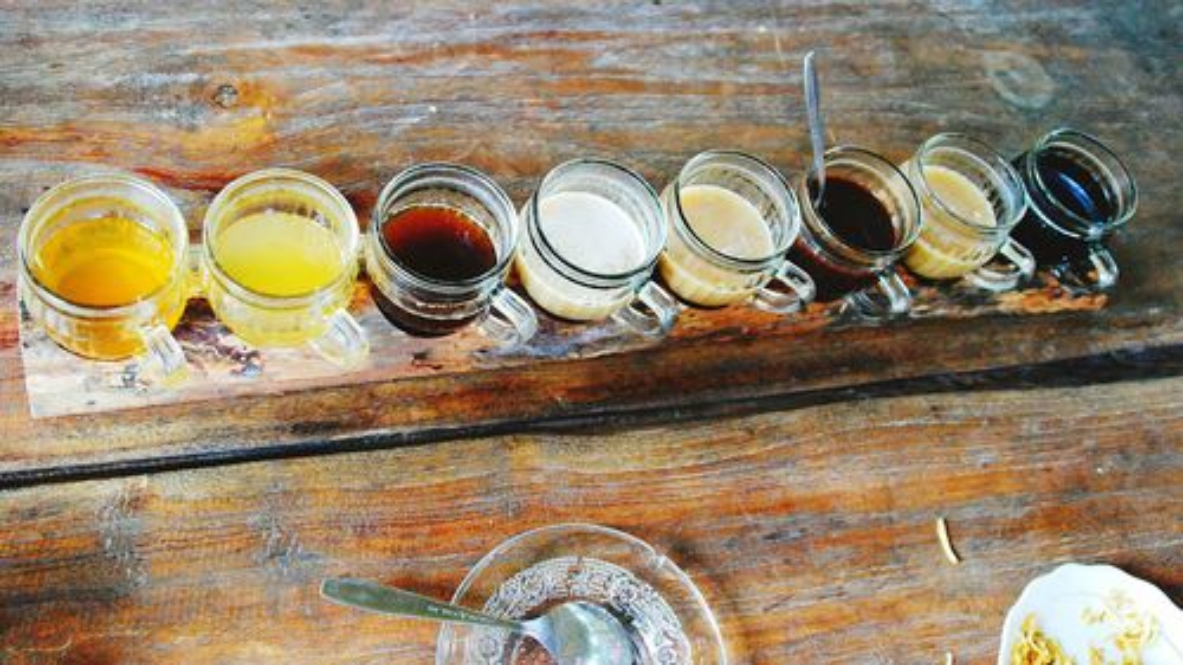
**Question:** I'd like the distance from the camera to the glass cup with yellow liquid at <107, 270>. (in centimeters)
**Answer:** 76.0cm

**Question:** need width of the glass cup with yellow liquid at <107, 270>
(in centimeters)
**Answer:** 7.4cm

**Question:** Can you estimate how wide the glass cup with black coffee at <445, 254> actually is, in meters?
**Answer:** 0.071m

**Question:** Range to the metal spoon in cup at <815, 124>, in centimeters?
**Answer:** 85.1cm

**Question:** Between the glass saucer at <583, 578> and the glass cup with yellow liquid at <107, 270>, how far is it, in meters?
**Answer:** 0.241m

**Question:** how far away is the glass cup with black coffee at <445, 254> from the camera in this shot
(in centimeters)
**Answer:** 79.3cm

